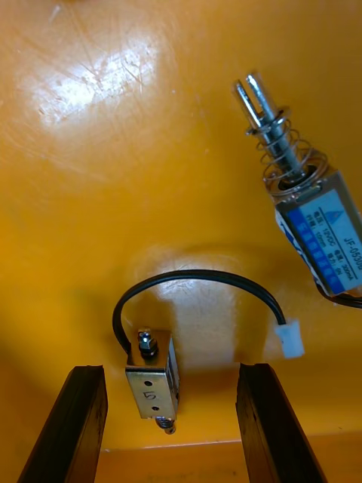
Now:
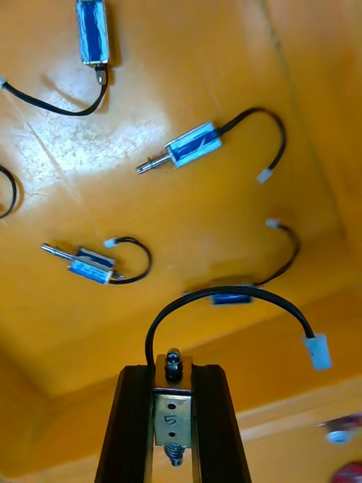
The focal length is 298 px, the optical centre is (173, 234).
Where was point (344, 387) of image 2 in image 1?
out of view
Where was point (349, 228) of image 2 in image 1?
out of view
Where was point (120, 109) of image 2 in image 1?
out of view
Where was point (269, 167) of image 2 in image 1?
out of view
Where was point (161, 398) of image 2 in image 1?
moved
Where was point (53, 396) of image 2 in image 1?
[108, 449]
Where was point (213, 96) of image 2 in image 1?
out of view
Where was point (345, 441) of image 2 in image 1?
out of view
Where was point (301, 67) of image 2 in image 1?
out of view
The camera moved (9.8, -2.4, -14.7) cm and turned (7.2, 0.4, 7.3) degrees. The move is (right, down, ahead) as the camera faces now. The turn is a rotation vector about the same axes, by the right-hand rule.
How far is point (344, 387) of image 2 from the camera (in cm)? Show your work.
Same point in image 1: out of view, so can't triangulate
Depth ≈ 17.2 cm
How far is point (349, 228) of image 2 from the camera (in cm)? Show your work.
Same point in image 1: out of view, so can't triangulate
Depth ≈ 19.9 cm
